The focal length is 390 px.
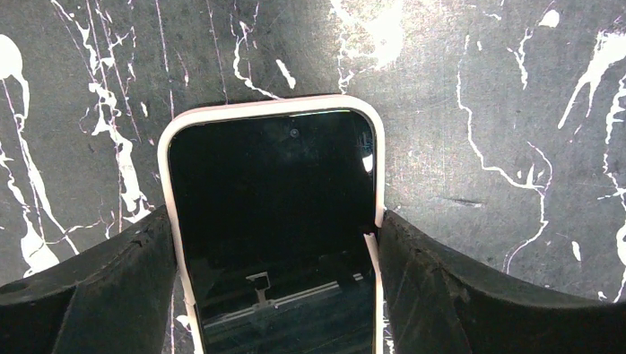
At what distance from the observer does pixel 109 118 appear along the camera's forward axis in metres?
0.134

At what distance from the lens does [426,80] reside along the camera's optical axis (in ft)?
0.455

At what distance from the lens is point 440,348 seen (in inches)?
3.52

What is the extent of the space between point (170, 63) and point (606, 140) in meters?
0.163

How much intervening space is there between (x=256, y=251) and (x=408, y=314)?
0.186 feet

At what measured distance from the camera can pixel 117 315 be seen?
8.6 cm

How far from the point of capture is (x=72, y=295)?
6.7cm

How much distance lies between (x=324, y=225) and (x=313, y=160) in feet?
0.082

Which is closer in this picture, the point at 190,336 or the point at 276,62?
the point at 276,62

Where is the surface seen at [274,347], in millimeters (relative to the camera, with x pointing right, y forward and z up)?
(-15, 155, -68)

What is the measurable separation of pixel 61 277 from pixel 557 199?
171mm

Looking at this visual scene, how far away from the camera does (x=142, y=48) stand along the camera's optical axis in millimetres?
127

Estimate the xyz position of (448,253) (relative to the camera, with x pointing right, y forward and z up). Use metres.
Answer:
(0.035, 0.102, -0.019)

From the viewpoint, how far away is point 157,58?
0.421 ft

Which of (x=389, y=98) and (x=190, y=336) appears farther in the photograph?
(x=190, y=336)

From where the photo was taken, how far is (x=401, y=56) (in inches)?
5.32

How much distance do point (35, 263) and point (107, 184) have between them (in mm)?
50

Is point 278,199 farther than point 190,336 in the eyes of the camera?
No

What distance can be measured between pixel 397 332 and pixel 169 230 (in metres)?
0.080

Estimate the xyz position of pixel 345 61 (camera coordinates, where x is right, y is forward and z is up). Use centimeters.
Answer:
(1.1, 13.4, 4.0)

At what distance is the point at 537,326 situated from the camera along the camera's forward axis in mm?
56
